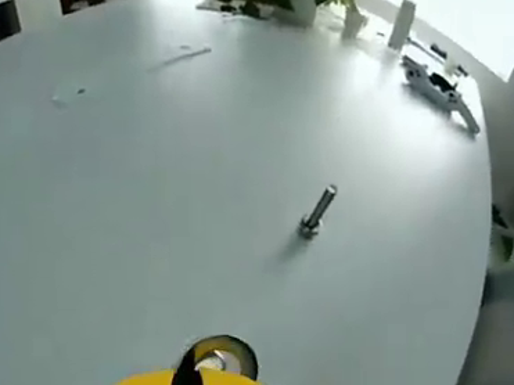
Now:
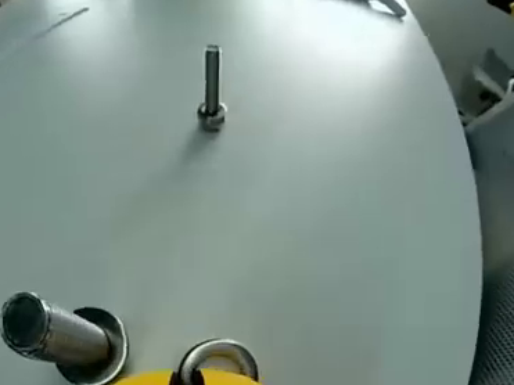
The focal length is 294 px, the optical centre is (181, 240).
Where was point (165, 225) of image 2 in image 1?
[263, 300]
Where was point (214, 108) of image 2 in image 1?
[313, 223]
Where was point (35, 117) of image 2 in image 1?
[163, 163]
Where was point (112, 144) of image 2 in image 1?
[232, 220]
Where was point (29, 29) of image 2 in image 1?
[150, 50]
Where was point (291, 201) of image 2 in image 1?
[346, 303]
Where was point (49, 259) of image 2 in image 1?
[173, 301]
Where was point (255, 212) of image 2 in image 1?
[322, 306]
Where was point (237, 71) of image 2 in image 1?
[333, 176]
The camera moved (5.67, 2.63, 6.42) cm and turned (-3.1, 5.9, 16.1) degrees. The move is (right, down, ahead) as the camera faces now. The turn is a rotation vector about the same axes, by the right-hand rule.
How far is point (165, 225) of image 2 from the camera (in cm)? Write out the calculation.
In image 1: (263, 300)
Lens distortion: small
Corrected for the turn = (263, 300) rotated by (3.1, -5.9, -16.1) degrees = (242, 262)
Disparity in x = 242 − 165 = 77 px
Pixels from centre = 242 − 181 = 61 px
Depth = (focal length × move right − pixels from centre × move ahead) ÷ disparity = (294 × 5.67 − 61 × 6.42) ÷ 77 = (1666.98 − 391.62) ÷ 77 = 1275.36 ÷ 77 = 16.6 cm
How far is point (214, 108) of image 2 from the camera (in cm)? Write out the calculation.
In image 1: (313, 223)
Lens distortion: too large to triangulate
Depth by eye ≈ 17.4 cm
